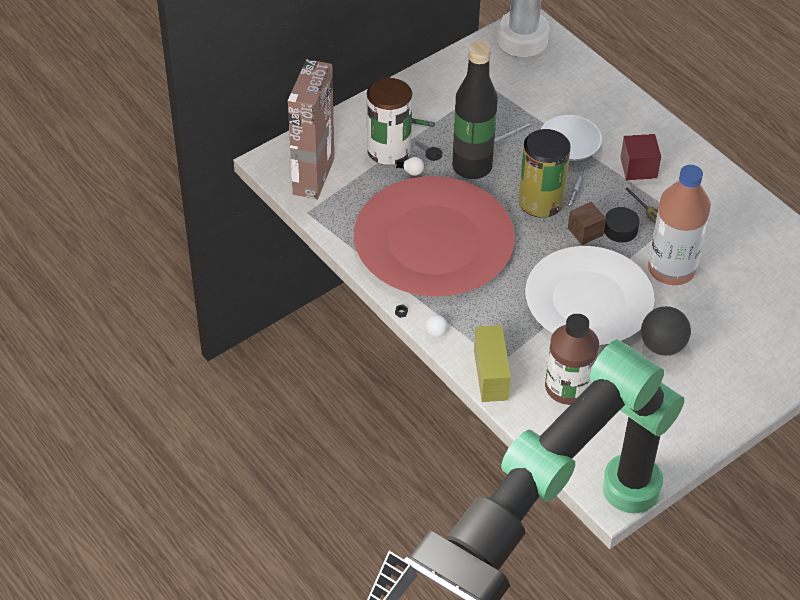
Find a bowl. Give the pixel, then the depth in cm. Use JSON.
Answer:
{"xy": [578, 135], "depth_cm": 255.5}

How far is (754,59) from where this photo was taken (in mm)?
3602

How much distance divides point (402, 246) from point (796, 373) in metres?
0.573

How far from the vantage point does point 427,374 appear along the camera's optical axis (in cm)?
305.7

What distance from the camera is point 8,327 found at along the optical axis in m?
3.114

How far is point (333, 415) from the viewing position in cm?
299.7

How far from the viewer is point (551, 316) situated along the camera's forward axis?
91.44 inches

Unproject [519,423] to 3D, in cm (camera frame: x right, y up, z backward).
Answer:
(15.7, -16.2, -222.1)

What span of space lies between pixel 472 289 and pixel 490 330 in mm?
110

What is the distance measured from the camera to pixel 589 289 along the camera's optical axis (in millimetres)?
2363

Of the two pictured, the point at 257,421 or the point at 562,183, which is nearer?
the point at 562,183

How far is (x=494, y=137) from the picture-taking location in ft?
8.090

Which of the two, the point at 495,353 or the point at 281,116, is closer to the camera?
the point at 495,353

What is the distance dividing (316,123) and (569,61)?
508 millimetres

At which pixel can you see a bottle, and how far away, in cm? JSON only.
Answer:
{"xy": [680, 229], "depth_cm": 228.7}

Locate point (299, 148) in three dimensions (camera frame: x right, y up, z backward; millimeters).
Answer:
(-142, 214, -2397)

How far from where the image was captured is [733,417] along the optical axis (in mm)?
2231

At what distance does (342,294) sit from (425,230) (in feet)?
2.507

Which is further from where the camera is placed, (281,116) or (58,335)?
(58,335)
